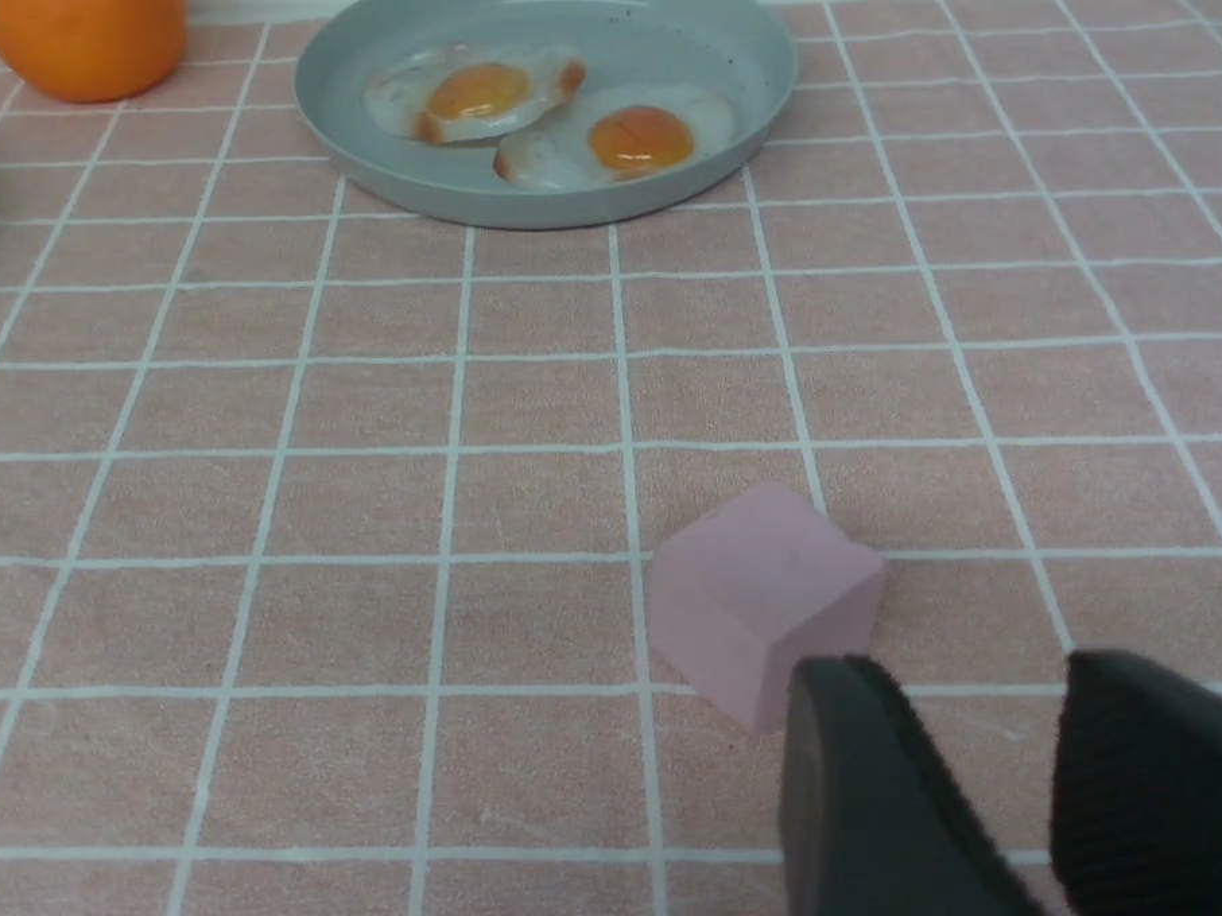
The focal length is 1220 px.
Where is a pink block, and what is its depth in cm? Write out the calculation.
Position in the image: (765, 583)
Endpoints: (684, 675), (834, 526)
Span in pixels = √((834 − 684)² + (675 − 526)²) = 211 px
Physical span ≈ 4.6 cm
Distance = focal length × physical span / span in pixels = 1220 × 4.6 / 211 = 26.6 cm
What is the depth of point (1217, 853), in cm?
8.6
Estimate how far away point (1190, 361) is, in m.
0.345
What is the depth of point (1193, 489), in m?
0.310
